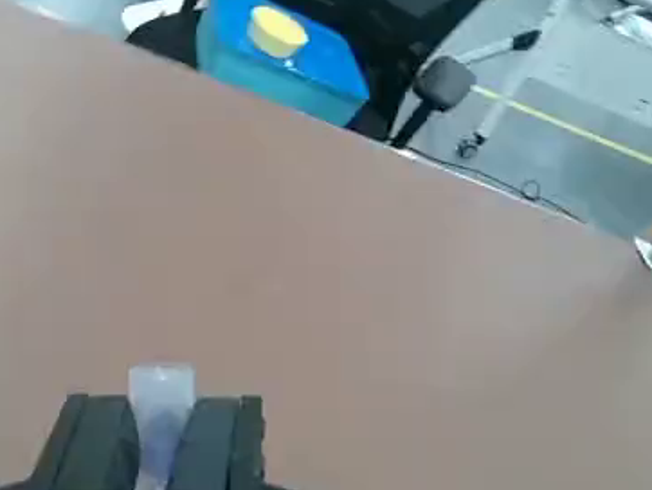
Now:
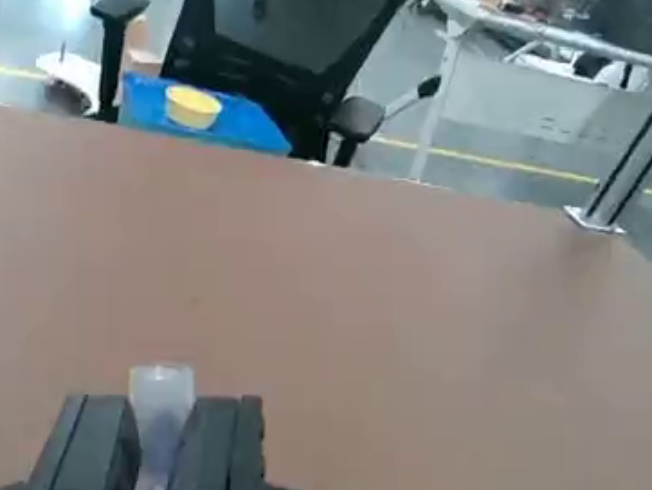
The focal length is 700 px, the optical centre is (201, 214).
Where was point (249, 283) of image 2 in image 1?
[299, 282]
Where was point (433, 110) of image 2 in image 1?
[523, 66]
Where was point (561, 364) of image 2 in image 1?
[586, 423]
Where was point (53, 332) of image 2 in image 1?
[101, 310]
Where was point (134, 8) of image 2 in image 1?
out of view
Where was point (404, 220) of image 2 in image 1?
[467, 229]
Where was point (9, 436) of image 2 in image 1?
[45, 420]
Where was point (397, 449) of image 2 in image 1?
out of view
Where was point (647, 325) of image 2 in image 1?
out of view
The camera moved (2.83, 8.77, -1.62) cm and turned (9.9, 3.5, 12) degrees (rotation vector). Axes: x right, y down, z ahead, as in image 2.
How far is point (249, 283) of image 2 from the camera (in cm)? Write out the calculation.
Same point in image 1: (299, 282)
Lens distortion: small
Without the rotation = (299, 282) rotated by (-9.9, -3.5, -12) degrees = (283, 387)
Parallax in y = 387 - 283 = 104 px
Pixels from centre = 387 - 214 = 173 px
Depth = (focal length * move down - pixels from centre * move ahead) / parallax = (700 * 8.77 - 173 * (-1.62)) / 104 = (6139 - (-280.26)) / 104 = 6419.26 / 104 = 61.7 cm
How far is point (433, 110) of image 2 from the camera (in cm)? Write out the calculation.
Same point in image 1: (523, 66)
Lens distortion: small
Without the rotation = (523, 66) rotated by (-9.9, -3.5, -12) degrees = (441, 135)
Parallax in y = 135 - 110 = 25 px
Pixels from centre = 135 - 214 = -79 px
Depth = (focal length * move down - pixels from centre * move ahead) / parallax = (700 * 8.77 - (-79) * (-1.62)) / 25 = (6139 - 127.98) / 25 = 6011.02 / 25 = 240.4 cm
